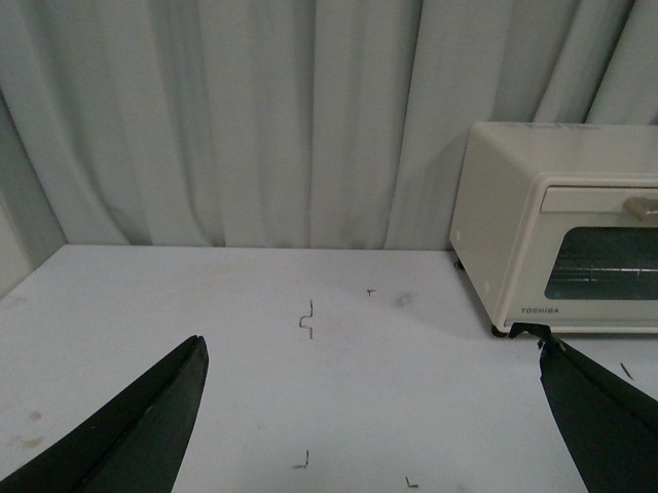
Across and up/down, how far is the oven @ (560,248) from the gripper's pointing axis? 23.0 centimetres right, 13.6 centimetres down
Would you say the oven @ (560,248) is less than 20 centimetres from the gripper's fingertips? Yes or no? no
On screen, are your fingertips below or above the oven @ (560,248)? below
